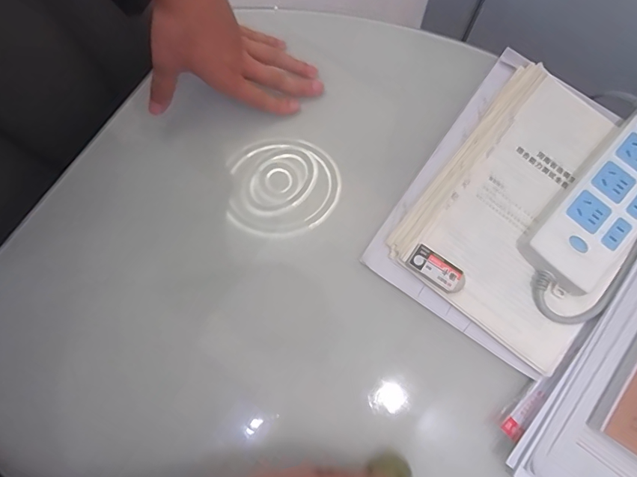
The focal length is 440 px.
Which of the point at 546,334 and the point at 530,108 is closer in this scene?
the point at 546,334

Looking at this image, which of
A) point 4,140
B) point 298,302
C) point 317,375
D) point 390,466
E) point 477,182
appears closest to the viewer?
point 390,466

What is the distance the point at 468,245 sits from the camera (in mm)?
438

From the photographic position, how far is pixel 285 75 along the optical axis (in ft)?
1.532

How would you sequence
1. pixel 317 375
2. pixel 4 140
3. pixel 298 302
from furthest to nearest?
pixel 298 302, pixel 317 375, pixel 4 140

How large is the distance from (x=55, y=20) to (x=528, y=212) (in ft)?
1.750

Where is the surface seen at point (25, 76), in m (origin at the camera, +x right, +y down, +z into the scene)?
(-0.313, -0.174, 0.492)

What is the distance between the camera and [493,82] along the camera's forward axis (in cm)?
47.9

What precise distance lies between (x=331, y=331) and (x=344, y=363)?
0.076 meters

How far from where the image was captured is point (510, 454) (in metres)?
0.393

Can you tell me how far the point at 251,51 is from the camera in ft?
1.478

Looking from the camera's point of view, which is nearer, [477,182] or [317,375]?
[477,182]

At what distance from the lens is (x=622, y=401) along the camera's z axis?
0.368 m

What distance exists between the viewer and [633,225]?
1.337ft

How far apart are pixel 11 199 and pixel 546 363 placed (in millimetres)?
590

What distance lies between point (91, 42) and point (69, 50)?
0.080 ft

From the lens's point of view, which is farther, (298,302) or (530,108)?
(298,302)

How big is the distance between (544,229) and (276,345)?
66.3 centimetres

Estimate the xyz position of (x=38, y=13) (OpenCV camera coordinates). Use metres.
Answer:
(-0.286, -0.231, 0.470)

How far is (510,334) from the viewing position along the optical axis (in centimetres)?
41.5

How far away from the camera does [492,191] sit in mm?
448

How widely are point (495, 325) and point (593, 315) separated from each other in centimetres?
9.8

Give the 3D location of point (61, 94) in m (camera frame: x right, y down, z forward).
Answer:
(-0.288, -0.162, 0.512)
